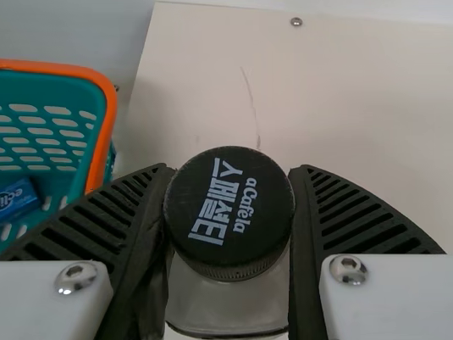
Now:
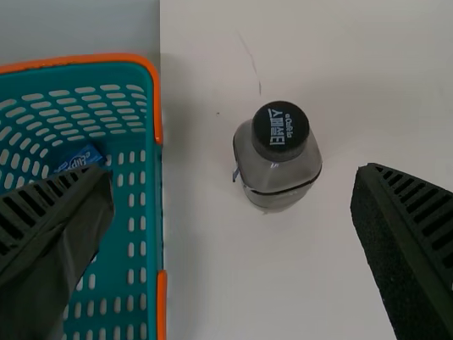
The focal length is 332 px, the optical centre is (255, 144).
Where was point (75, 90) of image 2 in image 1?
[10, 106]
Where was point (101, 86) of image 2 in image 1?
[45, 107]
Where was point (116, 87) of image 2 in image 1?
[66, 112]
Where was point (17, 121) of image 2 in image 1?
out of view
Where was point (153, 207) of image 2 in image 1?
hidden
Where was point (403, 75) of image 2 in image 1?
[449, 154]
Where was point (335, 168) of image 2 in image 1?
hidden
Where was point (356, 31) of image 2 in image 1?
[390, 90]
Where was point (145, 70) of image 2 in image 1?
[100, 94]
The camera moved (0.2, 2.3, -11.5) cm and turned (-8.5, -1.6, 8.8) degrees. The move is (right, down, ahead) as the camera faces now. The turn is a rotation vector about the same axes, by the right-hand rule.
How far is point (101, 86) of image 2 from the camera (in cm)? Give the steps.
Same point in image 1: (45, 107)
Lens distortion: small
With the camera's turn undone = (45, 107) rotated by (8.5, 1.6, -8.8) degrees = (47, 90)
Shift in x = 47 − 101 = -54 px
Pixels from centre = 47 − 255 = -208 px
Depth = (focal length × move right − pixels from centre × move ahead) ÷ shift = (332 × 0.2 − (-208) × (-11.5)) ÷ (-54) = (66.4 − 2392) ÷ (-54) = -2325.6 ÷ (-54) = 43.1 cm
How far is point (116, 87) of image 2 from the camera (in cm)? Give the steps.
Same point in image 1: (66, 112)
Lens distortion: small
With the camera's turn undone = (66, 112) rotated by (8.5, 1.6, -8.8) degrees = (68, 91)
Shift in x = 68 − 116 = -48 px
Pixels from centre = 68 − 255 = -187 px
Depth = (focal length × move right − pixels from centre × move ahead) ÷ shift = (332 × 0.2 − (-187) × (-11.5)) ÷ (-48) = (66.4 − 2150.5) ÷ (-48) = -2084.1 ÷ (-48) = 43.4 cm
